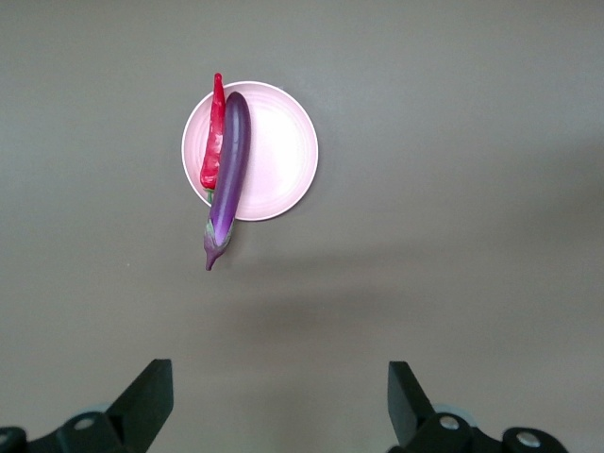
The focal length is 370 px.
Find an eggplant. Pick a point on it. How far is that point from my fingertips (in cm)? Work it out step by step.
Where the fingertips would meet: pixel (281, 368), depth ≈ 16.4 cm
Eggplant: pixel (238, 123), depth ≈ 50.0 cm
Forward = object depth − fingertip depth = 50.0 − 16.4 = 33.6 cm
Right of the fingertips ≈ -8.1 cm
Down from the fingertips ≈ -20.9 cm
Distance = √(forward² + right² + down²) = √(33.6² + (-8.1)² + (-20.9)²) = 40.4 cm
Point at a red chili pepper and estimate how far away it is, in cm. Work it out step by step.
Pixel: (209, 175)
Edge pixels: (206, 189), (222, 83)
Size in the image = √((222 − 206)² + (189 − 83)²) = 107 px
Actual size ≈ 14.8 cm
Depth = focal length × actual size / size in the image = 370 × 14.8 / 107 = 51.2 cm
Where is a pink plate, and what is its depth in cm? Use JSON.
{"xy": [284, 151], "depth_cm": 54.2}
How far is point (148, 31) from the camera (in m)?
0.53
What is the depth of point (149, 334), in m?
0.59
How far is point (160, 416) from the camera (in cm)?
13.9
